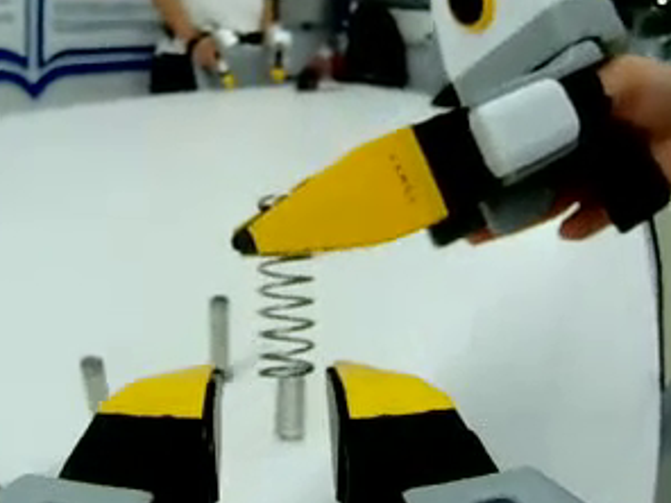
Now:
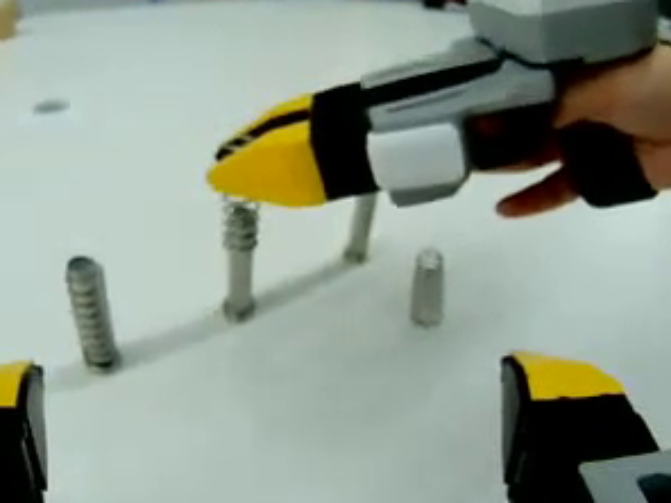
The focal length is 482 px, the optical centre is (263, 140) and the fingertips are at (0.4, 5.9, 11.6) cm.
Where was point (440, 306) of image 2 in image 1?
[302, 419]
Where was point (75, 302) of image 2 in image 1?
out of view
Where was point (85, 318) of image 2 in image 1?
out of view
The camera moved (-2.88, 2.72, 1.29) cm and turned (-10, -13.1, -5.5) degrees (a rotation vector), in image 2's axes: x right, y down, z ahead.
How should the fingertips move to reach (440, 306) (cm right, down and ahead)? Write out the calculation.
Match in image 1: (302, 419)
Lens distortion: too large to triangulate
Depth ≈ 22.8 cm
Right of the camera ≈ 9.2 cm
Down from the camera ≈ 8.6 cm
Offset = (right, down, depth) − fingertips = (9.2, 8.6, 22.8) − (0.4, 5.9, 11.6) = (8.8, 2.7, 11.2) cm
Between the fingers? no
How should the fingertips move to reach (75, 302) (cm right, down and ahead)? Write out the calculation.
Match in image 1: out of view, so can't triangulate
Depth ≈ 16.9 cm
Right of the camera ≈ -7.3 cm
Down from the camera ≈ 6.3 cm
Offset = (right, down, depth) − fingertips = (-7.3, 6.3, 16.9) − (0.4, 5.9, 11.6) = (-7.7, 0.4, 5.3) cm
Between the fingers? no
